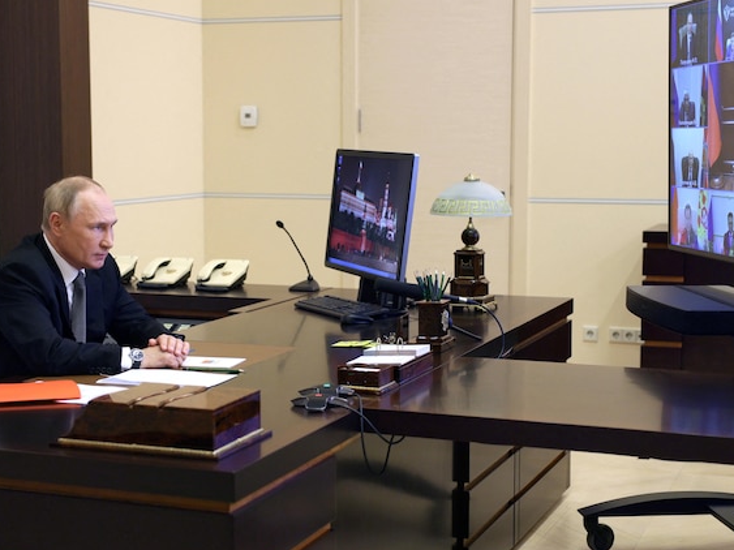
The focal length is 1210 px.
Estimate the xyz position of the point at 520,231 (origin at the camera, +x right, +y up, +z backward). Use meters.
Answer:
(0.81, 0.23, -6.39)

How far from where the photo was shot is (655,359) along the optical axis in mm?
5550

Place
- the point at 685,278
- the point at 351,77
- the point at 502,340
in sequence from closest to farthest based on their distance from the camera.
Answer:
the point at 502,340
the point at 685,278
the point at 351,77

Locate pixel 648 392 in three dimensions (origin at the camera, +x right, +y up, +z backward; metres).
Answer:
(0.64, -0.27, -2.74)

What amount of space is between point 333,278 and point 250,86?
1189mm

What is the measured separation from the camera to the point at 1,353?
313 centimetres

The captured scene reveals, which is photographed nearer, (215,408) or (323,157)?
(215,408)

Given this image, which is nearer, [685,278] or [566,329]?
[566,329]

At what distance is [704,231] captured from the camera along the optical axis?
3556 millimetres

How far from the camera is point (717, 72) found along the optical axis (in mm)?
3421

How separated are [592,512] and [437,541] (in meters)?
0.90

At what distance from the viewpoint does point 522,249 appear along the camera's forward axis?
6397 mm

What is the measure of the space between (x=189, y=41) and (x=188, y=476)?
5.13m

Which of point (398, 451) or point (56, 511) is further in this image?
point (398, 451)

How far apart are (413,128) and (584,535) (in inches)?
119

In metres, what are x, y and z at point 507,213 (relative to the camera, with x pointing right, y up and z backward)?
(0.48, 0.21, -4.10)

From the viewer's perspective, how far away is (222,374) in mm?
2868

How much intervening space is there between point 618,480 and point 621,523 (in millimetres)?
519

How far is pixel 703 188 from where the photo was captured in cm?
356

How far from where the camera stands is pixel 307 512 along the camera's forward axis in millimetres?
2315

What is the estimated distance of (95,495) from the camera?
6.90 feet

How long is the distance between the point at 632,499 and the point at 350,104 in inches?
129

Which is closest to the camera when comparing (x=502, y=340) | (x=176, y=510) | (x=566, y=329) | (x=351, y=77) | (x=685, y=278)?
(x=176, y=510)
